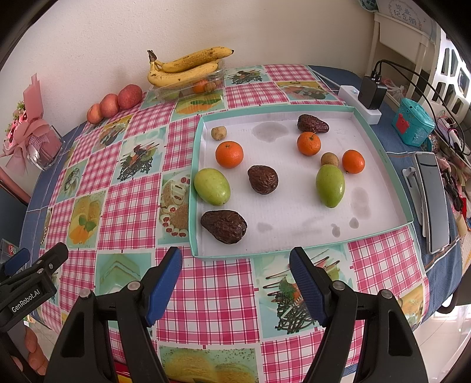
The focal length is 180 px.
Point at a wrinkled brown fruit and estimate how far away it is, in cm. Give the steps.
Position in the image: (263, 183)
Edges: (260, 165), (267, 194)
Apparent size = sqrt((267 - 260)**2 + (194 - 165)**2) = 30 px
Physical size ~ 3.8 cm
Distance = focal length * physical size / apparent size = 180 * 3.8 / 30 = 22.8 cm
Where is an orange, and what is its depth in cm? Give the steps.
Position in the image: (230, 154)
Edges: (227, 140), (231, 168)
Apparent size = sqrt((231 - 227)**2 + (168 - 140)**2) = 28 px
Physical size ~ 3.9 cm
Distance = focal length * physical size / apparent size = 180 * 3.9 / 28 = 25.1 cm
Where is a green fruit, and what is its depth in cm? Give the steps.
Position in the image: (212, 186)
Edges: (203, 168), (221, 205)
Apparent size = sqrt((221 - 203)**2 + (205 - 168)**2) = 41 px
Physical size ~ 5.2 cm
Distance = focal length * physical size / apparent size = 180 * 5.2 / 41 = 22.8 cm
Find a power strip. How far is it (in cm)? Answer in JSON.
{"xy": [370, 115], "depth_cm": 26.0}
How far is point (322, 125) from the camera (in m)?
0.252
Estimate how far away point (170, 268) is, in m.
0.090
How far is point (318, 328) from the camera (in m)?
0.148
